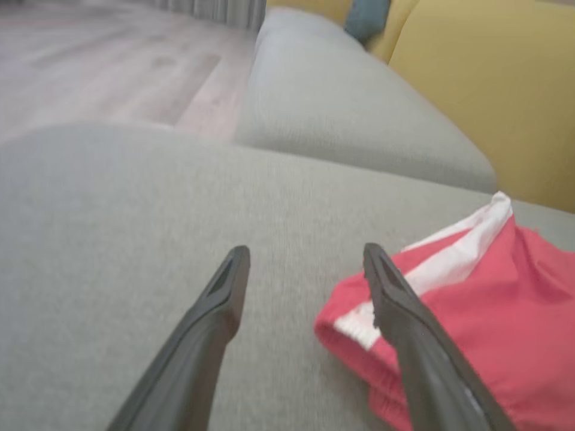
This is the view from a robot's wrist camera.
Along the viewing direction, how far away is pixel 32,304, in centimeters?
The distance from the camera to pixel 32,304 is 16.1 cm.

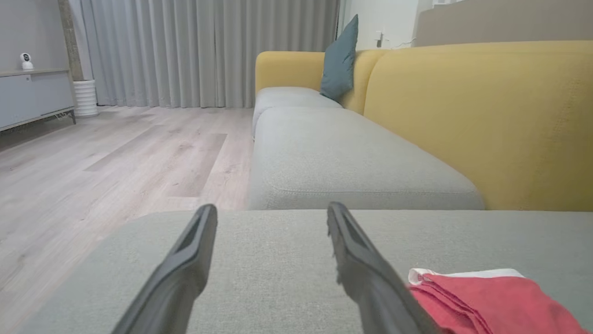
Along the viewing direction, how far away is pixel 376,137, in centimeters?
The distance from the camera to pixel 376,137 is 101.0 cm.

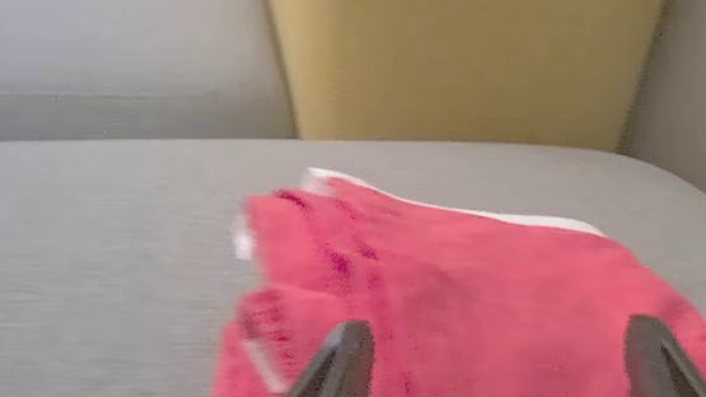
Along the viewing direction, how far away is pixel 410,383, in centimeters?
The distance from the camera to pixel 410,383 is 12.5 cm.

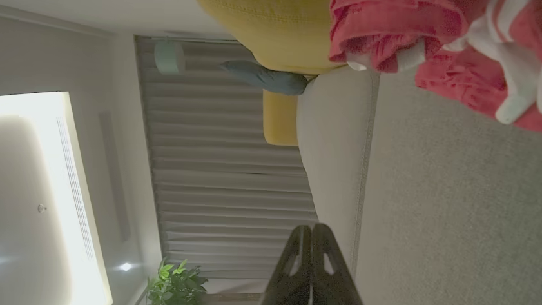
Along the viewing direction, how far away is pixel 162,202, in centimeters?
The distance from the camera to pixel 162,202 is 420.8 cm.

